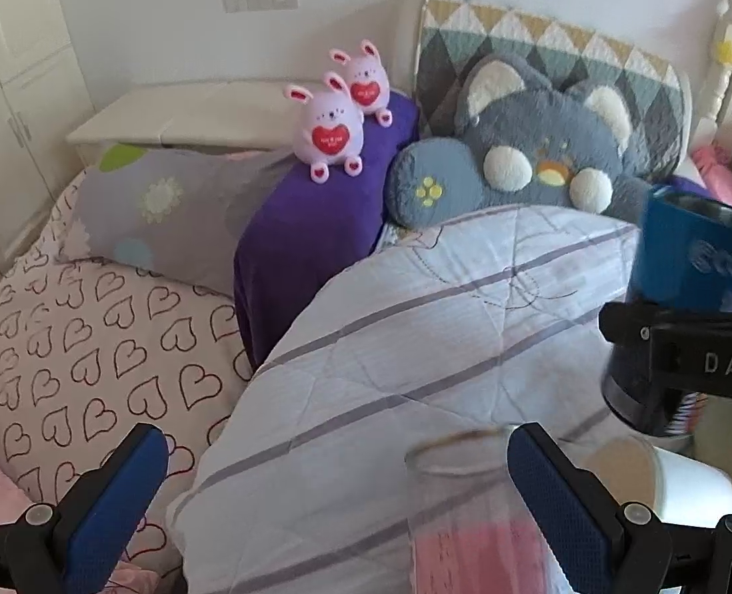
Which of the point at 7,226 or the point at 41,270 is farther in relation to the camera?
the point at 7,226

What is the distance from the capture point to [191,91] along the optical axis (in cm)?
118.5

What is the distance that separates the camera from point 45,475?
549 mm

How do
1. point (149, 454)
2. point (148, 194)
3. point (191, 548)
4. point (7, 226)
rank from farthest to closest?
1. point (7, 226)
2. point (148, 194)
3. point (191, 548)
4. point (149, 454)

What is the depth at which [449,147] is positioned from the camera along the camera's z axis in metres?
0.757

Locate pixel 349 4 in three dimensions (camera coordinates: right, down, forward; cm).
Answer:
(-2.9, -80.7, 92.7)

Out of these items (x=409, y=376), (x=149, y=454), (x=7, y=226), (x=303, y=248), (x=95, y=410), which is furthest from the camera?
(x=7, y=226)

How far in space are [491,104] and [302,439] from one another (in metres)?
0.760

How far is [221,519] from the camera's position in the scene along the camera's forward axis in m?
0.188

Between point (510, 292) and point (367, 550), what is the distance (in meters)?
0.201

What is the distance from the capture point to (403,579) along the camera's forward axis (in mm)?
167

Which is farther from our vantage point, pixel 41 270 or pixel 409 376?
pixel 41 270

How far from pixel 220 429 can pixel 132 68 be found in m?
1.425

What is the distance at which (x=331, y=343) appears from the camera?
0.260 metres

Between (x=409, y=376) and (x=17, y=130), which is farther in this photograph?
(x=17, y=130)

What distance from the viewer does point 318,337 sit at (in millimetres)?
264

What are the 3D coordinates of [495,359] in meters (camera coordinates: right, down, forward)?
(0.084, 0.039, 0.253)

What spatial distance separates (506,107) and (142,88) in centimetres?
132.9

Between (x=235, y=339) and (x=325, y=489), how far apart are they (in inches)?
23.81

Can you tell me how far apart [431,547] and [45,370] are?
921 millimetres

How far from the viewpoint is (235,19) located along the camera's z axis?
3.371 feet

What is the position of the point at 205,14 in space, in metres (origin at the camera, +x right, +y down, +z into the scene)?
(-0.493, -0.920, 1.021)

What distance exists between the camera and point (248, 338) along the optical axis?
639 millimetres
